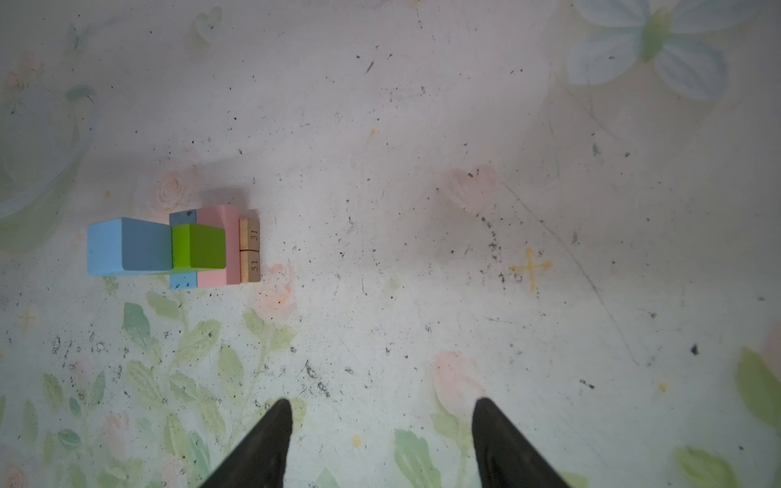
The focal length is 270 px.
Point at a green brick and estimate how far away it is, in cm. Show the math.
Pixel: (198, 246)
Edge pixels: (197, 224), (199, 268)
Apparent span = sqrt((199 - 197)^2 + (268 - 224)^2) = 44 px
True span ≈ 2.9 cm
Distance = focal length * true span / apparent span = 270 * 2.9 / 44 = 17.8 cm
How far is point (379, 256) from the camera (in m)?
0.210
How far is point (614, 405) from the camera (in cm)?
16.7
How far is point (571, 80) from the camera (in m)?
0.182
